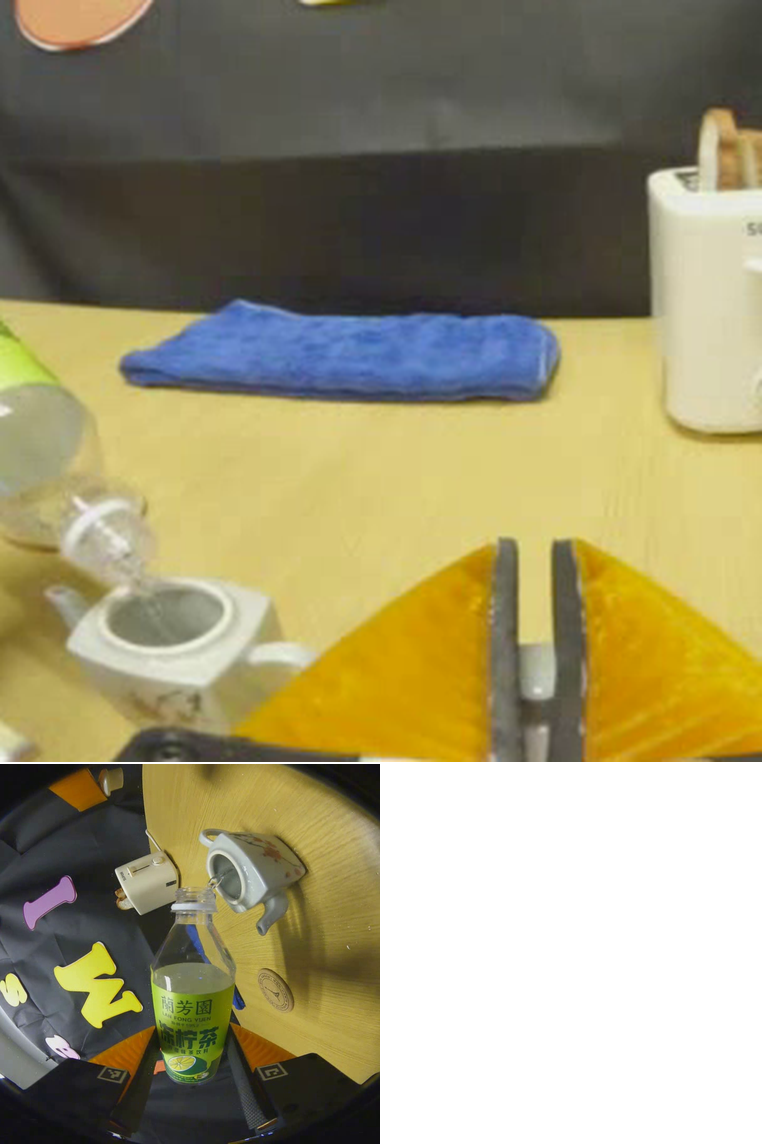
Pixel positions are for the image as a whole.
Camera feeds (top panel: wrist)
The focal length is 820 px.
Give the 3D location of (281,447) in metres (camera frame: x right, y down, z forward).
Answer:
(-0.065, 0.051, 0.522)

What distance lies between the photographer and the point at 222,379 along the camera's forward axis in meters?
0.622

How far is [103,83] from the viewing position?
0.848m

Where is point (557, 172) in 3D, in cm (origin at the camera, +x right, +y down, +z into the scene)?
(14.9, -20.1, 64.6)

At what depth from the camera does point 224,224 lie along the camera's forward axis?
32.30 inches

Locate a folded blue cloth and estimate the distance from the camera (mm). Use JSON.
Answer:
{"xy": [344, 350], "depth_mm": 638}

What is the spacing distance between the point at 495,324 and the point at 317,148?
0.269m

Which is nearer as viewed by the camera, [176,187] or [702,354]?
[702,354]

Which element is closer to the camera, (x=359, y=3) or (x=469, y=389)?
(x=469, y=389)

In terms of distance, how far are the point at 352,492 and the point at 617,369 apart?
0.812 feet

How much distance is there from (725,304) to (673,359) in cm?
5.8

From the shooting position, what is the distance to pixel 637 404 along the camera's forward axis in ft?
1.711

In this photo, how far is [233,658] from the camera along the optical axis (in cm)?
22.8

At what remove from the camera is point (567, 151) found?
63.4 centimetres

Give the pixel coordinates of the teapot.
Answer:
[179, 639]

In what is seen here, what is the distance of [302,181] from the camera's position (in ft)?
2.497

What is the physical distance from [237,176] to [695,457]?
564mm

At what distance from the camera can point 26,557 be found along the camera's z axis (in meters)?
0.399
